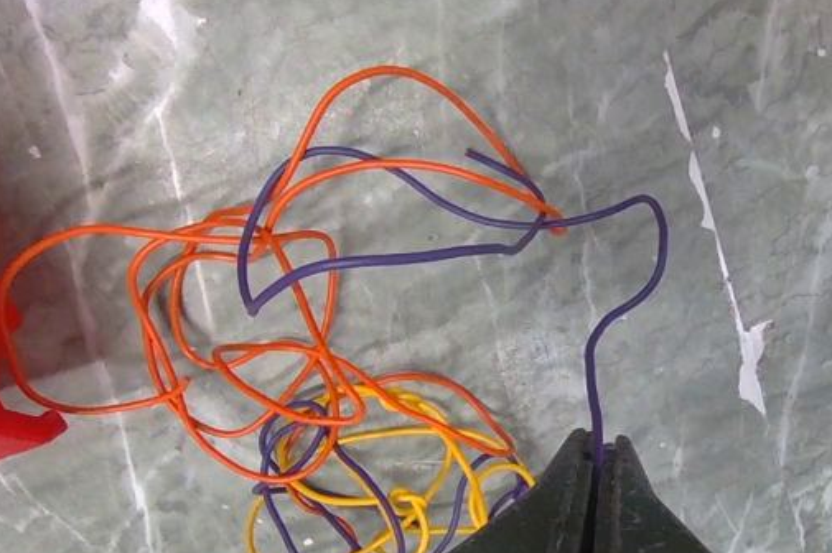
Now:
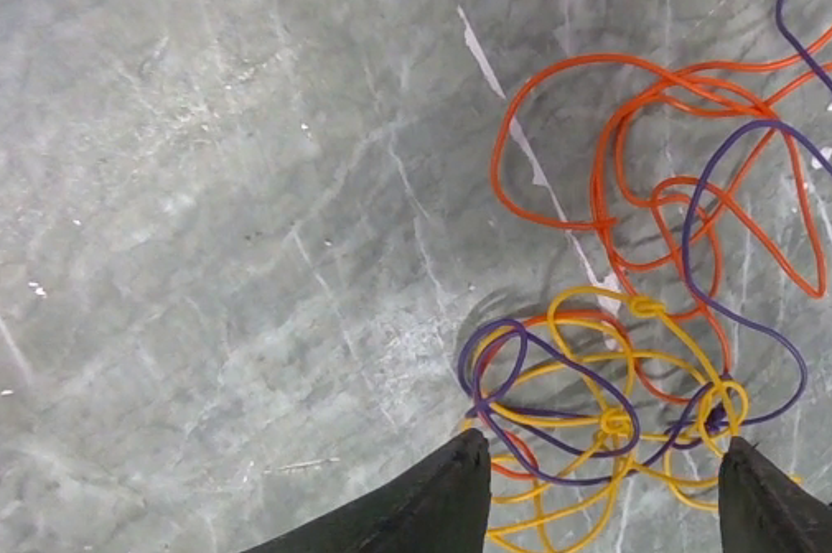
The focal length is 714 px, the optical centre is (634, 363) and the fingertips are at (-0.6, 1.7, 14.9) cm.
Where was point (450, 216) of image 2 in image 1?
[618, 245]
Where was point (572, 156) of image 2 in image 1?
[743, 205]
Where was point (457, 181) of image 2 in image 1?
[630, 214]
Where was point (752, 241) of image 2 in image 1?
out of view
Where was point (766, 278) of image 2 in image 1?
out of view
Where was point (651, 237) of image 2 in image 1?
[803, 294]
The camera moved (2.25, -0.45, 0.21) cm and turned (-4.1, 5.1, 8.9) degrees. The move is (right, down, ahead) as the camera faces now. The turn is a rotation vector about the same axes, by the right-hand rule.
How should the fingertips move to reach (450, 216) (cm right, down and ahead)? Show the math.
In image 1: (618, 245)
Lens distortion: small
With the camera's turn undone = (618, 245) rotated by (4.1, -5.1, -8.9) degrees = (531, 200)
Disparity in x = 531 − 450 = 81 px
Pixels from centre = 531 − 634 = -103 px
Depth = (focal length × move right − pixels from centre × move ahead) / disparity = (714 × 2.25 − (-103) × 0.21) / 81 = (1606.5 − (-21.63)) / 81 = 1628.13 / 81 = 20.1 cm
Right of the camera = (x − centre x) × depth / focal length = (450 − 634) × 20.1 / 714 = -5.2 cm
Down from the camera = (y − centre y) × depth / focal length = (216 − 363) × 20.1 / 714 = -4.1 cm
From the fingertips = (right, down, depth) − fingertips = (-5.2, -4.1, 20.1) − (-0.6, 1.7, 14.9) = (-4.6, -5.8, 5.2) cm
Is that point where the fingertips would close? no
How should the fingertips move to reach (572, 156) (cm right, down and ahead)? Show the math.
In image 1: (743, 205)
Lens distortion: small
With the camera's turn undone = (743, 205) rotated by (4.1, -5.1, -8.9) degrees = (650, 142)
Disparity in x = 650 − 572 = 78 px
Pixels from centre = 650 − 634 = 16 px
Depth = (focal length × move right − pixels from centre × move ahead) / disparity = (714 × 2.25 − 16 × 0.21) / 78 = (1606.5 − 3.36) / 78 = 1603.14 / 78 = 20.6 cm
Right of the camera = (x − centre x) × depth / focal length = (572 − 634) × 20.6 / 714 = -1.8 cm
Down from the camera = (y − centre y) × depth / focal length = (156 − 363) × 20.6 / 714 = -6.0 cm
From the fingertips = (right, down, depth) − fingertips = (-1.8, -6.0, 20.6) − (-0.6, 1.7, 14.9) = (-1.2, -7.7, 5.7) cm
Is that point where the fingertips would close? no
